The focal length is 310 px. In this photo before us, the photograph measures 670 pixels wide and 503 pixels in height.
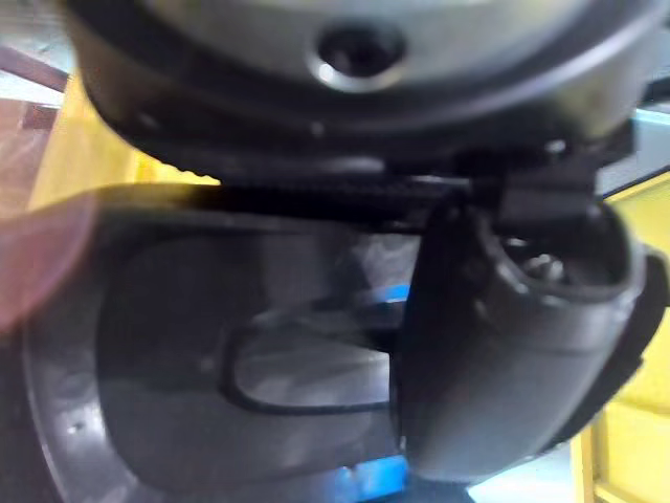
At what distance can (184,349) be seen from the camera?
0.301ft

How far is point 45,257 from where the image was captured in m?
0.078

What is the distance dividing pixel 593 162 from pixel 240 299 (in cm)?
8.4

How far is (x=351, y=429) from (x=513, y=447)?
5.7cm

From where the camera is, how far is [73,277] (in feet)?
0.265

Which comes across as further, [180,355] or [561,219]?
[180,355]

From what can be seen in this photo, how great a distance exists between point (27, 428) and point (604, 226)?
0.141m

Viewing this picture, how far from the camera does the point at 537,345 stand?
4.7 cm

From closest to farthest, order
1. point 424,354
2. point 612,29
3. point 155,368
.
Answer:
point 612,29
point 424,354
point 155,368

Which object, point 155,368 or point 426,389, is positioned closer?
point 426,389

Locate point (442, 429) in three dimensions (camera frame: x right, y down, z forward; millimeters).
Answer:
(21, 35, 69)

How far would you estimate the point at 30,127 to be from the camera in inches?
5.40

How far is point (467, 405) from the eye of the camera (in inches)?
2.41

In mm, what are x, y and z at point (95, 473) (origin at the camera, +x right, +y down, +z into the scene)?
(-76, 61, 93)

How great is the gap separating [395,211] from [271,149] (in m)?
0.037

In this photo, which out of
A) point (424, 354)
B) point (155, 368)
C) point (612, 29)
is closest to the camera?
point (612, 29)

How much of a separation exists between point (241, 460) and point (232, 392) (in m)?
0.027

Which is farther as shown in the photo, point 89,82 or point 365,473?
point 365,473

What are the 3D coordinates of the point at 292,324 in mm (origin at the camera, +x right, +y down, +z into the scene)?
(-17, 17, 94)

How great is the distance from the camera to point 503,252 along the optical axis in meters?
0.048

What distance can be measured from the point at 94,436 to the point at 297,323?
6.9cm

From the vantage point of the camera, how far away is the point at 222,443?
4.06 inches

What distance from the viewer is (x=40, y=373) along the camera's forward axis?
0.273 ft
